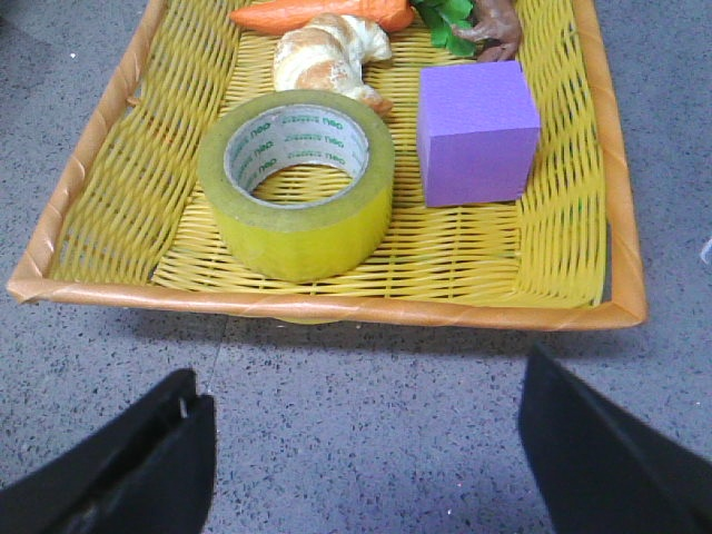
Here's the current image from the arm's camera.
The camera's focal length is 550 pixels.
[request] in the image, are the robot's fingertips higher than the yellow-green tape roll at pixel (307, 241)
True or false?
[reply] False.
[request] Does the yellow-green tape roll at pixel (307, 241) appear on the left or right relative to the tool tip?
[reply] left
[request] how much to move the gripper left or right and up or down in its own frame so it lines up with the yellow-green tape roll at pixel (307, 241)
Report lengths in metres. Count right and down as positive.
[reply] -0.028, 0.023
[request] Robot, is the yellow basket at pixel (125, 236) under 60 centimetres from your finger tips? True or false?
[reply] True.
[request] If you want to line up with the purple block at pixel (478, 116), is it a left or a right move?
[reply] right
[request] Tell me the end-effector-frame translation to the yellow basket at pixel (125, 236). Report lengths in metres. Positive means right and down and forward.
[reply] -0.132, 0.028, 0.194
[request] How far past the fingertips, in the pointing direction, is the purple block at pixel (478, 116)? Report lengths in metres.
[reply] 0.213
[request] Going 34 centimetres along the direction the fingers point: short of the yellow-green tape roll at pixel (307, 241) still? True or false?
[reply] False.
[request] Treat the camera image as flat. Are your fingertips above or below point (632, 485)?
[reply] Above.
